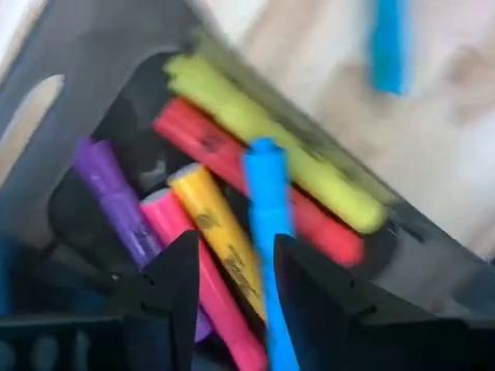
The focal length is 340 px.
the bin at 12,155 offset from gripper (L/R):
left by 11.0 centimeters
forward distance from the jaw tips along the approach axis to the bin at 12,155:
6.6 centimeters
